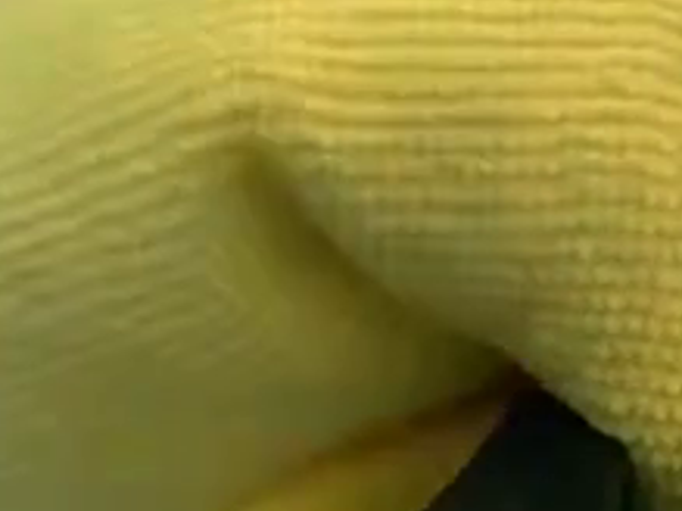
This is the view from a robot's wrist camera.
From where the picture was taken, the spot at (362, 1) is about 86 mm away.
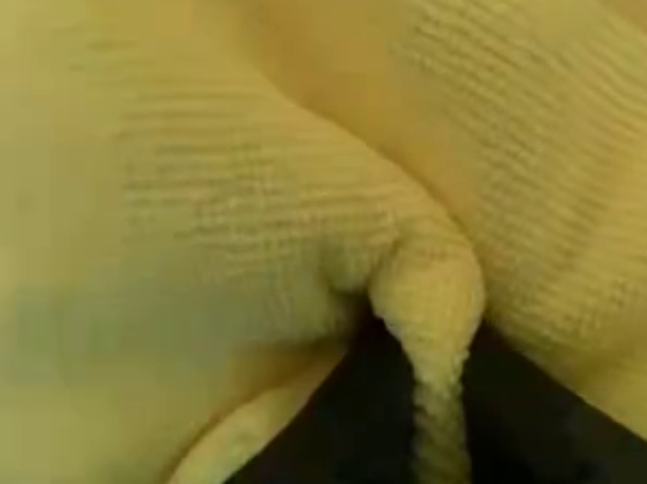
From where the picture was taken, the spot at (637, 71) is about 103 mm away.
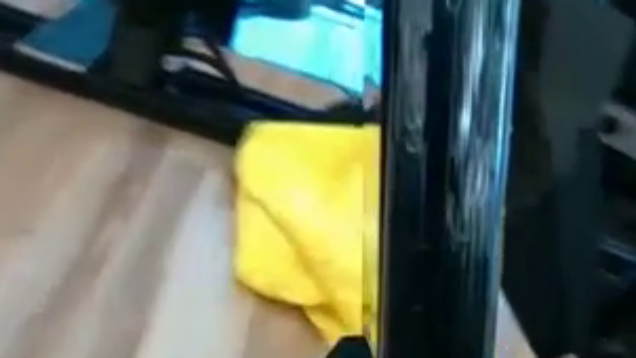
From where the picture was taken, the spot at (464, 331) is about 71 mm away.
